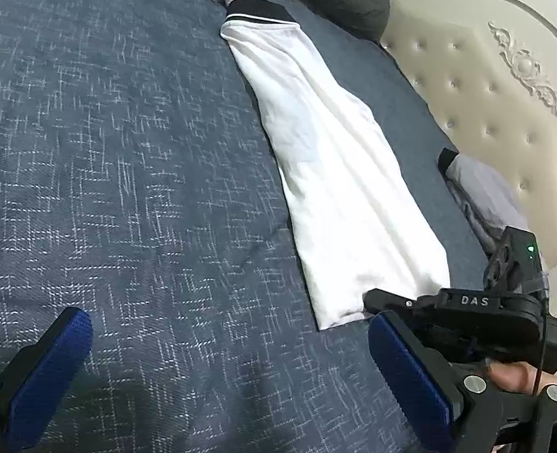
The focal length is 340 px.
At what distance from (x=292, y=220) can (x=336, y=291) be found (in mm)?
65

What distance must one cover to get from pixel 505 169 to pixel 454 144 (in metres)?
0.191

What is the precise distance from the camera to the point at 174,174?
21.0 cm

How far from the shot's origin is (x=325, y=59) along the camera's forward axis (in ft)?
2.084

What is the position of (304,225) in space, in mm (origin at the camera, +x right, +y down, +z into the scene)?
(20, -1, 262)

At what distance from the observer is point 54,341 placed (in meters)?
0.071

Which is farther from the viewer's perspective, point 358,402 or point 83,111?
point 358,402

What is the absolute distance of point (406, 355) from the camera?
0.289 feet

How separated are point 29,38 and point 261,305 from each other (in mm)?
254

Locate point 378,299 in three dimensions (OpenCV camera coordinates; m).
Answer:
(0.084, 0.060, 0.274)

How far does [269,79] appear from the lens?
1.082 ft

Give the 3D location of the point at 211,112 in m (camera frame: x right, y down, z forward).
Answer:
(-0.055, -0.095, 0.272)

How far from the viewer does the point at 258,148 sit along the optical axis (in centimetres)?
29.3

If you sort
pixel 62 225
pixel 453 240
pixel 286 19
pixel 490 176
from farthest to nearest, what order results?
pixel 490 176 → pixel 453 240 → pixel 286 19 → pixel 62 225

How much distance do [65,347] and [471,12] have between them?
131.7cm

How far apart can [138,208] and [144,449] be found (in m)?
0.129

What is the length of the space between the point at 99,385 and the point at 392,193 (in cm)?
34.3

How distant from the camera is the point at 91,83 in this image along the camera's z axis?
0.195 metres

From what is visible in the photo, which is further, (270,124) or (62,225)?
(270,124)

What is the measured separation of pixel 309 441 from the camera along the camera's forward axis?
0.184m

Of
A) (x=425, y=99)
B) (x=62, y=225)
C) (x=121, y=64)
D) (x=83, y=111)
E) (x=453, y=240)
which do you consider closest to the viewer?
(x=62, y=225)

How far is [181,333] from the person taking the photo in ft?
0.549

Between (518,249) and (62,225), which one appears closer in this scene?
(62,225)
